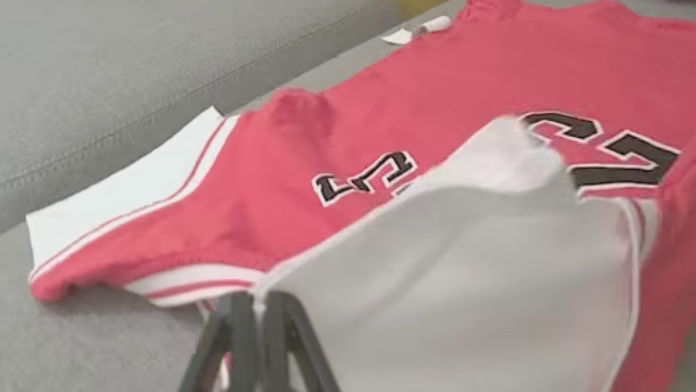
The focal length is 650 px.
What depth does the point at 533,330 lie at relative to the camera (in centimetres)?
16.8

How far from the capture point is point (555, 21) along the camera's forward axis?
1.558ft

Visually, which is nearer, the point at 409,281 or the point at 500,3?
the point at 409,281

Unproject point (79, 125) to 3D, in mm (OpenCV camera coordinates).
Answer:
(-227, -61, 531)

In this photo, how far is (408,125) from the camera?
37.5cm

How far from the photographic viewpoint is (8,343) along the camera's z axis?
10.45 inches

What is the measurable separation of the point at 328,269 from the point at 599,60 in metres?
0.334

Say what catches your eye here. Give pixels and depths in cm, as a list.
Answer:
- white sleeve (473, 315): 15.9 cm

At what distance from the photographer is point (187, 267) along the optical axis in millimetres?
265

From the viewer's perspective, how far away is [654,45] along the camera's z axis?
0.426 meters

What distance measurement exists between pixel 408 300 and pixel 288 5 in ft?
1.946

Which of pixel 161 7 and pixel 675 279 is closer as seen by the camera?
pixel 675 279

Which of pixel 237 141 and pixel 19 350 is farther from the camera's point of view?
pixel 237 141

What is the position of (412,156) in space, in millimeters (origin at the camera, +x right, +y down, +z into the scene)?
(32, -20, 345)

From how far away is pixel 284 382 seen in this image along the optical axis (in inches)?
3.27

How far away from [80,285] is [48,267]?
0.058ft

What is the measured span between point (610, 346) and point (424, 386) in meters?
0.062

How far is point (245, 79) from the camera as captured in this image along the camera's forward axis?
2.023 feet
